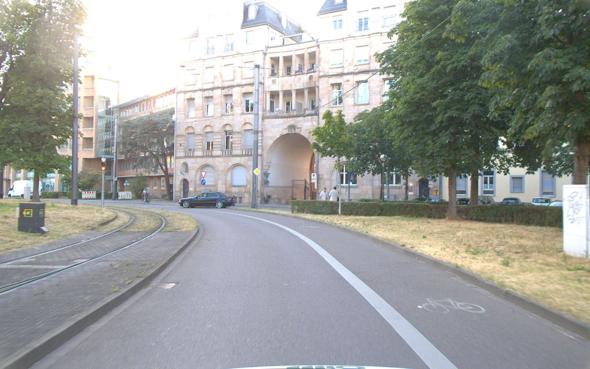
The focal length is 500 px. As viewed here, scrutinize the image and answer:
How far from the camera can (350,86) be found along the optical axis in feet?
173

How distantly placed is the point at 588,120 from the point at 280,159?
49384 mm

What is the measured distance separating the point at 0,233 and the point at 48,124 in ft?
66.1

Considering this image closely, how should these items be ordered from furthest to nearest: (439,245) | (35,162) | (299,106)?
1. (299,106)
2. (35,162)
3. (439,245)

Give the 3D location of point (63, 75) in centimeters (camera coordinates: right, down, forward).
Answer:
(-1581, -677, 3320)

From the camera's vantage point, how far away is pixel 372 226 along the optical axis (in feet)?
74.8

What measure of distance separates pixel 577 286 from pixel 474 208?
1997cm

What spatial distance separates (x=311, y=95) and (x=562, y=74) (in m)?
46.2

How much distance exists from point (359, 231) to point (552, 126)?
30.8 ft

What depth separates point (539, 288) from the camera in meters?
7.97

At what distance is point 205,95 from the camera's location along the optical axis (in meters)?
61.9

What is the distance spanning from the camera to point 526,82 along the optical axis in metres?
16.1

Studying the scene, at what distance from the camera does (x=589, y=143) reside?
13813 mm

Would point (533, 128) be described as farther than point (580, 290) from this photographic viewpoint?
Yes

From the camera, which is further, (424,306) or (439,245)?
(439,245)

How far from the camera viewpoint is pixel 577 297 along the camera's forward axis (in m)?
7.19

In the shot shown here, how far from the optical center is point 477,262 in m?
11.0

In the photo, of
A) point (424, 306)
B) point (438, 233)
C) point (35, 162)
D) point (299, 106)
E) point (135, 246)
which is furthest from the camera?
point (299, 106)

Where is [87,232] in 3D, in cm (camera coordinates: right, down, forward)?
(-825, 186, 1925)

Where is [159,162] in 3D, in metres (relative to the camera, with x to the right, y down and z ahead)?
(-18.16, -2.32, 64.45)

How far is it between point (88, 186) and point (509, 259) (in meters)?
74.0

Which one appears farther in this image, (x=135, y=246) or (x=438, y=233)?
(x=438, y=233)

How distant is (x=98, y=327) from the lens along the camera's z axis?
6.19m
